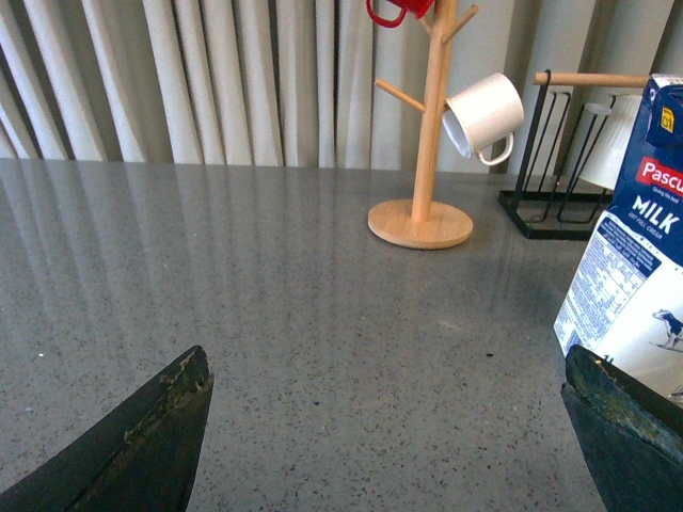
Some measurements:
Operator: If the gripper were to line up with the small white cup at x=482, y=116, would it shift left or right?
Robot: right
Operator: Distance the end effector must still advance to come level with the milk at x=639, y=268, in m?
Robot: around 0.143 m
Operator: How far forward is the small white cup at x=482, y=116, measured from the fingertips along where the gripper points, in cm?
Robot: around 37.5 cm
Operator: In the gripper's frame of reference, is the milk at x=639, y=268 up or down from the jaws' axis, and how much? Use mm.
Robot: down: 62 mm
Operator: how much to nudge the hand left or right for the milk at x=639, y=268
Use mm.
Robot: right: 172 mm
